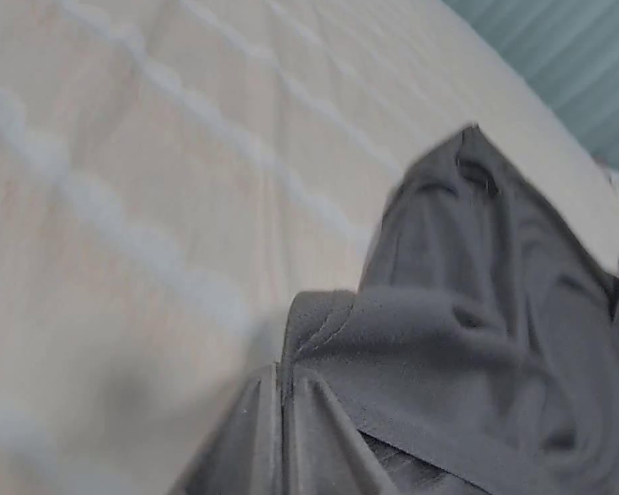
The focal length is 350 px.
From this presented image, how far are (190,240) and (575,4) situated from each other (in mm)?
1759

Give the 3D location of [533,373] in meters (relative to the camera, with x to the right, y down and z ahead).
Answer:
(0.142, 0.083, 0.198)

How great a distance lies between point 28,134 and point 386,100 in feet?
0.852

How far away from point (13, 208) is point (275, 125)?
135 millimetres

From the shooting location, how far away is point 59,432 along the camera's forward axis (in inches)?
3.22

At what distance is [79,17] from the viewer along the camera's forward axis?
0.133 metres

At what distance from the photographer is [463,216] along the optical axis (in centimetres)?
23.2

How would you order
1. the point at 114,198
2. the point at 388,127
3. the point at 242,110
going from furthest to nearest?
the point at 388,127
the point at 242,110
the point at 114,198

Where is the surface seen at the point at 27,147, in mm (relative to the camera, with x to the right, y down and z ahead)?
(-105, -34, 101)

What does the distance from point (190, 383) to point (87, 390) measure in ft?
0.108

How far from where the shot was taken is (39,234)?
0.315 feet

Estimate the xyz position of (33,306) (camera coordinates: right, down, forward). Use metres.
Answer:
(-0.084, 0.021, 0.088)

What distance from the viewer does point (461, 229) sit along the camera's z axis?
0.728 feet

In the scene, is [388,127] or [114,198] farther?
[388,127]

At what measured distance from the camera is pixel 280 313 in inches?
5.45

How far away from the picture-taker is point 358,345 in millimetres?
138

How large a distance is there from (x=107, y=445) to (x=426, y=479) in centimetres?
12.4

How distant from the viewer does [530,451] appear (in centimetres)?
17.0

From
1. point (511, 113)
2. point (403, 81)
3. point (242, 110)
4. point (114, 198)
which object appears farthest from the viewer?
point (511, 113)

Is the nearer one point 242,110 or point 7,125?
point 7,125

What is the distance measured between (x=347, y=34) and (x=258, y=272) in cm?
27.9

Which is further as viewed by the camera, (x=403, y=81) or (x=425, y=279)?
(x=403, y=81)

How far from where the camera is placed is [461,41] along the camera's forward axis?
0.676 meters
